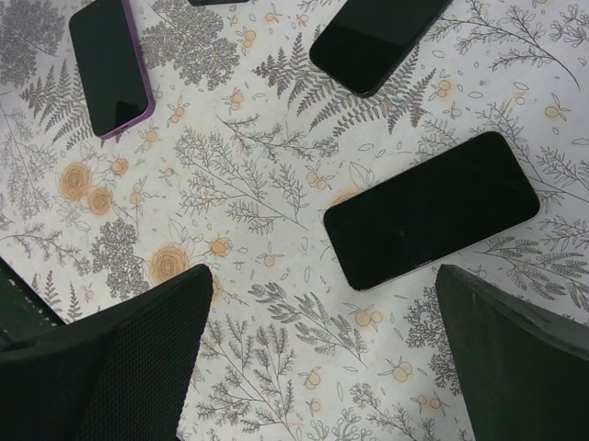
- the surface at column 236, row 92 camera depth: 36.6 cm.
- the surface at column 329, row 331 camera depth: 30.5 cm.
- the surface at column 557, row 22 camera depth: 27.5 cm.
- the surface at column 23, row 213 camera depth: 43.9 cm.
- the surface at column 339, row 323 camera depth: 30.3 cm.
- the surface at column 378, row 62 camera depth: 31.4 cm.
